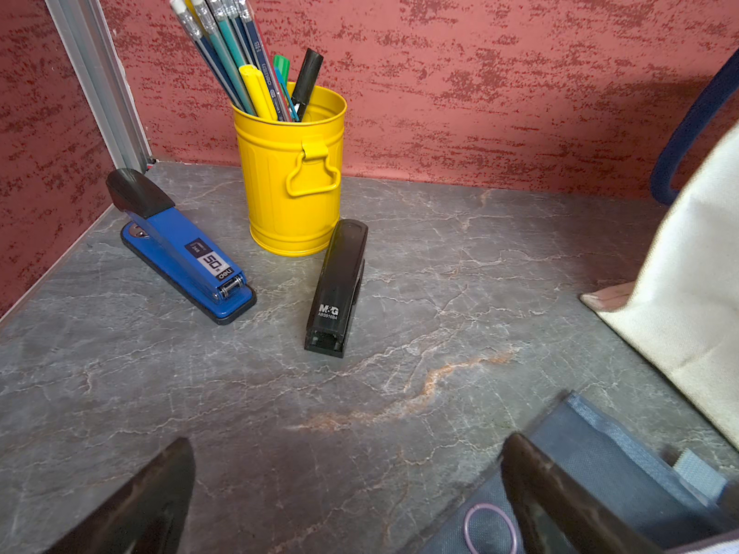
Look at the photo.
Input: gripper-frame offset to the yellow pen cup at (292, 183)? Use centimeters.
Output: left 4.4 cm; up 3.8 cm; forward 18.7 cm
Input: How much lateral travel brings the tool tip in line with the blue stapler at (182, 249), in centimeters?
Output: left 12.0 cm
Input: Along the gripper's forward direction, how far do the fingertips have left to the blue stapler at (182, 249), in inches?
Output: about 5.8 in
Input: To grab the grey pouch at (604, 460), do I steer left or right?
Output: right
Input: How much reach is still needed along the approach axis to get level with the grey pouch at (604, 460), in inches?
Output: about 2.4 in
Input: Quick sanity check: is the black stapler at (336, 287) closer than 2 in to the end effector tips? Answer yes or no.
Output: no
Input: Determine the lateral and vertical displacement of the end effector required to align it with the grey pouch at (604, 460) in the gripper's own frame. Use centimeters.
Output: right 15.8 cm; down 9.5 cm
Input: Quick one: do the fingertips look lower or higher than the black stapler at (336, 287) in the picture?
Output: lower
